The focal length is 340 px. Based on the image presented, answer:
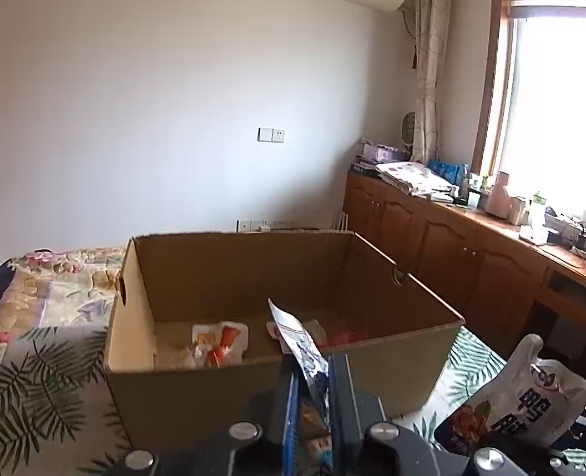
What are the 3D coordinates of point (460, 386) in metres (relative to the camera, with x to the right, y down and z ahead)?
(0.210, 0.183, 0.360)

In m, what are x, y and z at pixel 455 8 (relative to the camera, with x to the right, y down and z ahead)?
(1.027, -1.581, 1.704)

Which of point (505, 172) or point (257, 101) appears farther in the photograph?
point (257, 101)

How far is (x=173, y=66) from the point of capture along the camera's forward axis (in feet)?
5.54

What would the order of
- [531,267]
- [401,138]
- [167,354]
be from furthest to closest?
[401,138], [531,267], [167,354]

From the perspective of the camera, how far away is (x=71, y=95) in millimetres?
1502

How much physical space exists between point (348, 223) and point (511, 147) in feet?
4.03

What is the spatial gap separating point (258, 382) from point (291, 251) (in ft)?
0.83

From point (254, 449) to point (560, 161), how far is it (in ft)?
6.55

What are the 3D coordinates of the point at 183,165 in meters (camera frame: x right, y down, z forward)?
(-0.653, -0.440, 1.937)

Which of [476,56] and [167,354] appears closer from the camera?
[167,354]

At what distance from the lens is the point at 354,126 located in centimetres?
225.4

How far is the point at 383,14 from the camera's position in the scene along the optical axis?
199.0cm

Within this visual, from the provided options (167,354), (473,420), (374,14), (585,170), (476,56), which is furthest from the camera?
(374,14)

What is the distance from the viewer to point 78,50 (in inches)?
55.69

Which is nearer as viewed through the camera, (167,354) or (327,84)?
(167,354)

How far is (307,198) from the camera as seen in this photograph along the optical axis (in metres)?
2.33

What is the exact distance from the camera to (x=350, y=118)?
2220 mm

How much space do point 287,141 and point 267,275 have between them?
179.9cm

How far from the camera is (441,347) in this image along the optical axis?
0.28 metres

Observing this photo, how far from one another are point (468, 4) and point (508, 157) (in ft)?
3.53

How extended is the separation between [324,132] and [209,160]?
767 mm

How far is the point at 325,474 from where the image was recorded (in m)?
0.24
